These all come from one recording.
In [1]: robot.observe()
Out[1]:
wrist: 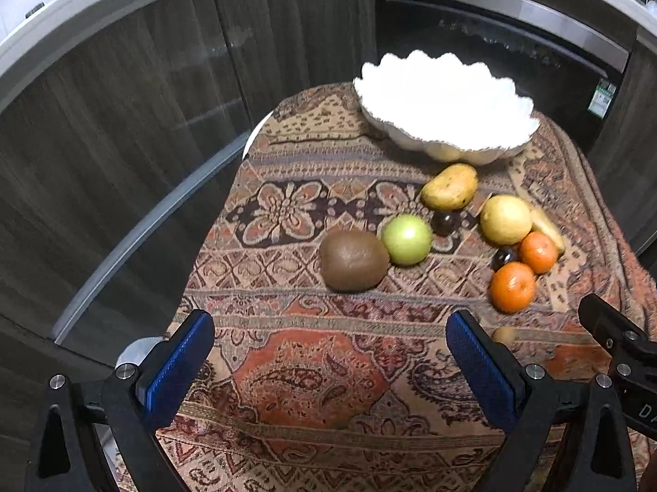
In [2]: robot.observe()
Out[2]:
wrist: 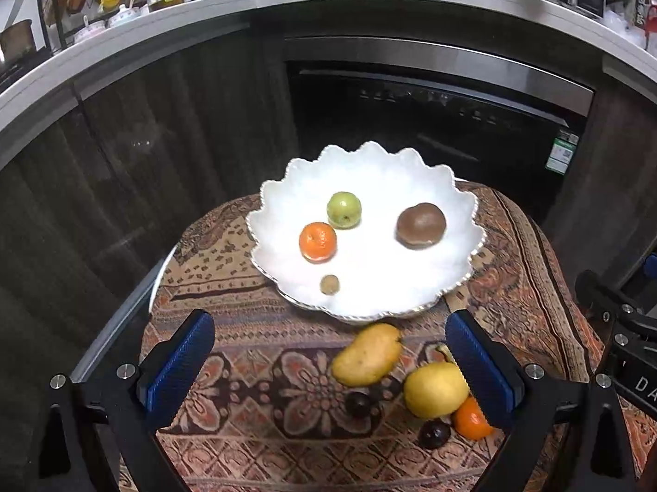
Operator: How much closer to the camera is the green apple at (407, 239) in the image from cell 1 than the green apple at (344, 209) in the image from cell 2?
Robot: 0.119 m
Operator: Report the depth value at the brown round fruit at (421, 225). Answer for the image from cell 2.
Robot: roughly 0.335 m
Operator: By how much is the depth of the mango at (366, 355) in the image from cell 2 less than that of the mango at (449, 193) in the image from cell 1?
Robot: 0.047 m
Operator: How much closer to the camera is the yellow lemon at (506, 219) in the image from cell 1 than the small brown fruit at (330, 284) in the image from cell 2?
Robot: 0.067 m
